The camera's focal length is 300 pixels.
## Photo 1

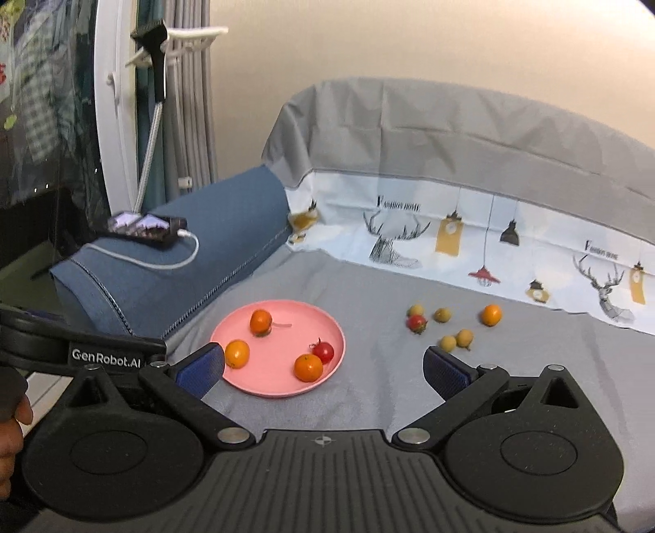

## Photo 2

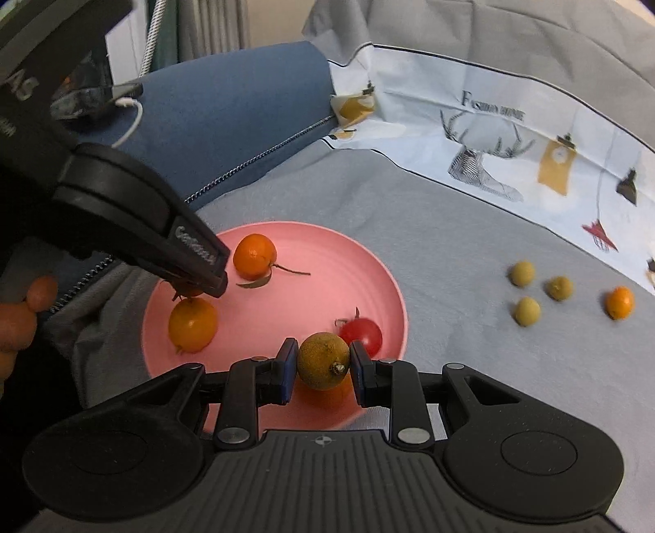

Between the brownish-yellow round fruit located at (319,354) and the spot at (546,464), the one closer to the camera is the spot at (546,464).
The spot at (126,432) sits 5.0 centimeters from the camera.
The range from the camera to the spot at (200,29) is 54.5 centimeters.
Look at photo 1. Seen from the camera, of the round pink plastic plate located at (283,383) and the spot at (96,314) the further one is the round pink plastic plate located at (283,383).
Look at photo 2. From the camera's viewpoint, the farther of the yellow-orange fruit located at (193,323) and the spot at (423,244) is the spot at (423,244).
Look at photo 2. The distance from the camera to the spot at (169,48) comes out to 54.1 centimeters.
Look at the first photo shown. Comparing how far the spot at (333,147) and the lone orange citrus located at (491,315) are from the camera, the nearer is the lone orange citrus located at (491,315).
